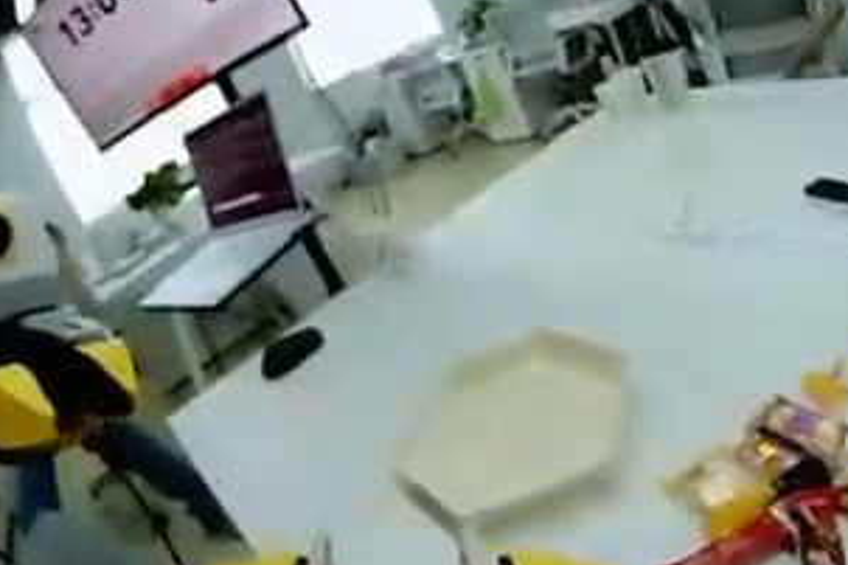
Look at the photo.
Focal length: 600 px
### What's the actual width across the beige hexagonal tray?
0.209 m

